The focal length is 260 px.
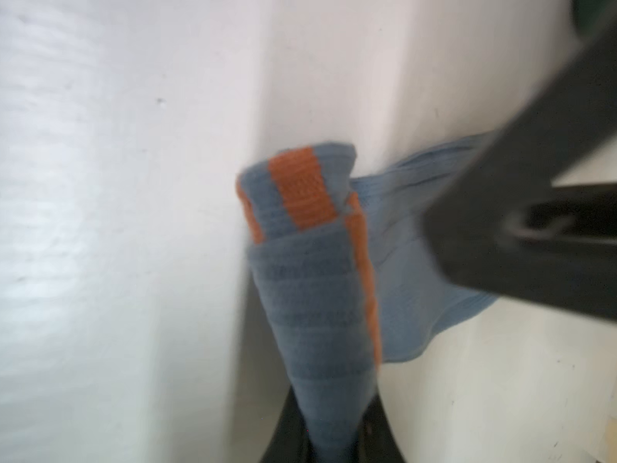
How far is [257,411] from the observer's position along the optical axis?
0.111 meters

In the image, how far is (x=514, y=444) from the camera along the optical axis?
236mm

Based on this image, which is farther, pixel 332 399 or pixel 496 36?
pixel 496 36

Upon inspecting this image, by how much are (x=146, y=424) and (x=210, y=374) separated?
0.023 m

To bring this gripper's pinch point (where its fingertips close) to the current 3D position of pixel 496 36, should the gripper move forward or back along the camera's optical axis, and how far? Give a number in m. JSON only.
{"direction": "forward", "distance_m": 0.032}

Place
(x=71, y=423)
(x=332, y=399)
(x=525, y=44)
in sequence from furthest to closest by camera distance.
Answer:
1. (x=525, y=44)
2. (x=71, y=423)
3. (x=332, y=399)

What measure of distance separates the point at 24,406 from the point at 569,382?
17.43 inches

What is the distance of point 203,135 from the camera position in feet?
0.273

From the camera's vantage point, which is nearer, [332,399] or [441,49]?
[332,399]

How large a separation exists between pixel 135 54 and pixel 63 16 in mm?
15

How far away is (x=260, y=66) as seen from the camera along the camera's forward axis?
0.085m

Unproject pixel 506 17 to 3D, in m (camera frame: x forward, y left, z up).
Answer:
(0.128, -0.106, 0.108)

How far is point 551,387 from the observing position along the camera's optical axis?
0.254 m

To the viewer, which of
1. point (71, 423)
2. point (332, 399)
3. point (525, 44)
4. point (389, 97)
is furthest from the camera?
point (525, 44)

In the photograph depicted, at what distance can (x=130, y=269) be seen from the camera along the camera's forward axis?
0.272 ft

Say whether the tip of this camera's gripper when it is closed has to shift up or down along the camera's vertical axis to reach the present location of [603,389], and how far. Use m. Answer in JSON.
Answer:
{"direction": "down", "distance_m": 0.171}

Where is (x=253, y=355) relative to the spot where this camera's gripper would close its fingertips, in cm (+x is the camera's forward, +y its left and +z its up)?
(1.0, 2.8, 0.2)

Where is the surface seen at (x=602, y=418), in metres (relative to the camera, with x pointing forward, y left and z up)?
(0.382, -0.470, -0.281)

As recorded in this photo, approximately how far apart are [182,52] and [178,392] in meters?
0.103

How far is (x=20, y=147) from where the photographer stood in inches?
2.71

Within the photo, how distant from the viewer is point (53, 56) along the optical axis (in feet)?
0.221

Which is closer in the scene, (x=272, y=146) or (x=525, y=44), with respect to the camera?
(x=272, y=146)

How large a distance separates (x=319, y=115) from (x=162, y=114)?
51mm

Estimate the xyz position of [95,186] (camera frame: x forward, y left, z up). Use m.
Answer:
(0.076, 0.058, 0.011)

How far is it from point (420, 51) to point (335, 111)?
0.168 ft

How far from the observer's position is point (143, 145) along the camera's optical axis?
0.078 m

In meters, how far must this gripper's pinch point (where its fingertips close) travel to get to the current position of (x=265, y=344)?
0.027
